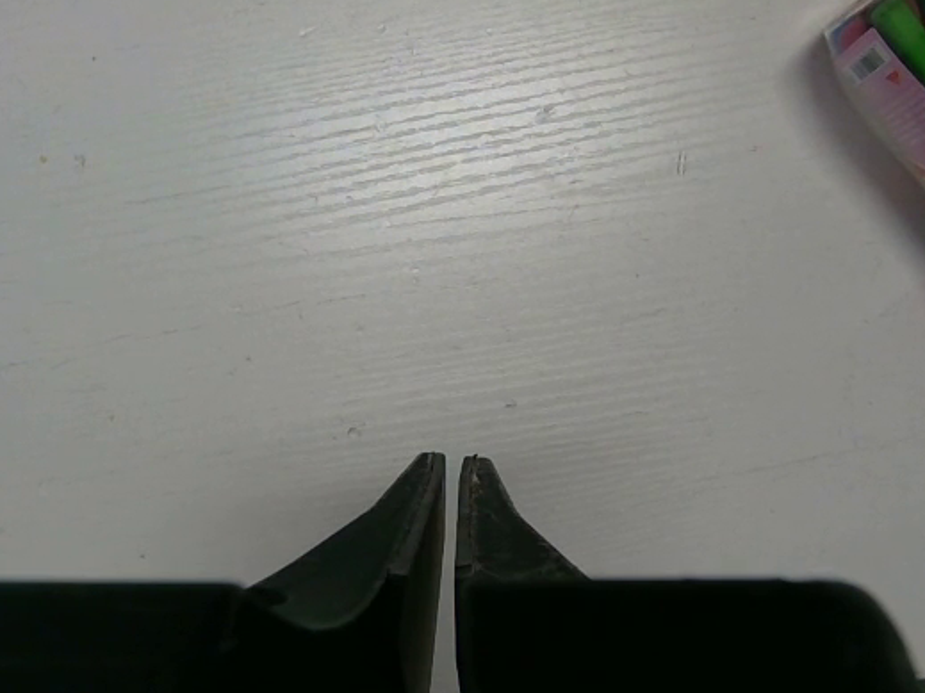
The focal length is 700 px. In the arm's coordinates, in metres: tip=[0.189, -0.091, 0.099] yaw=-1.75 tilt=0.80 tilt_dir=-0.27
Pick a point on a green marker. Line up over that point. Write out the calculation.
Green marker: at (893, 18)
Going straight down, the gripper lands at: (441, 417)
Gap right in the picture ≈ 0.127 m
Gap up in the picture ≈ 0.118 m
Picture right, in the arm's axes = (cos(yaw), sin(yaw)) = (cos(-1.75), sin(-1.75)) = (-0.178, -0.984)
Picture up, in the arm's axes = (-sin(yaw), cos(yaw)) = (0.984, -0.178)
Move = gap right · picture right + gap up · picture up = 0.127 · (-0.178, -0.984) + 0.118 · (0.984, -0.178) = (0.094, -0.146) m
Goal = tip + move = (0.189, -0.091) + (0.094, -0.146) = (0.283, -0.237) m
Length of the move = √(0.094² + (-0.146)²) = 0.174 m
Lined up already (within 0.02 m)? 0.174 ≥ 0.02, so no
